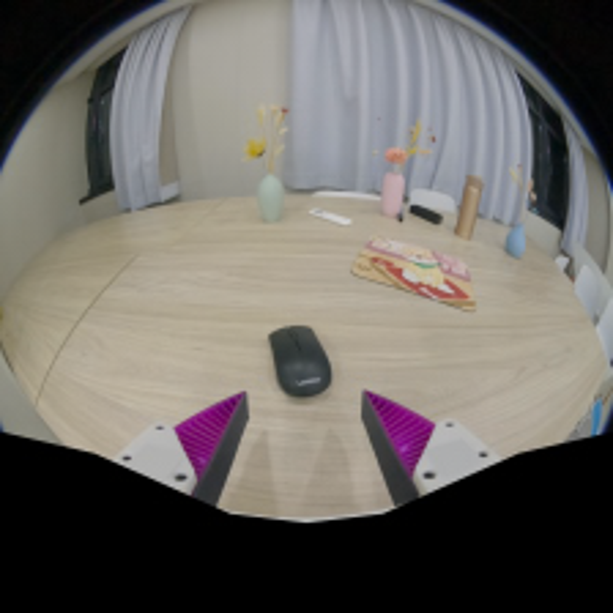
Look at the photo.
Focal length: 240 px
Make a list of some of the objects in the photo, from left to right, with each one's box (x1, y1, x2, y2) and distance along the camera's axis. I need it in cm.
1. yellow flower: [244, 140, 265, 159]; 49.4 cm
2. green vase: [257, 175, 285, 222]; 56.8 cm
3. black computer mouse: [268, 326, 331, 397]; 24.9 cm
4. colorful placemat: [353, 238, 476, 312]; 44.3 cm
5. pink vase: [380, 167, 405, 219]; 64.4 cm
6. pink flower: [386, 148, 408, 164]; 55.5 cm
7. white chair: [410, 189, 457, 213]; 114.6 cm
8. brown bottle: [454, 175, 484, 241]; 59.0 cm

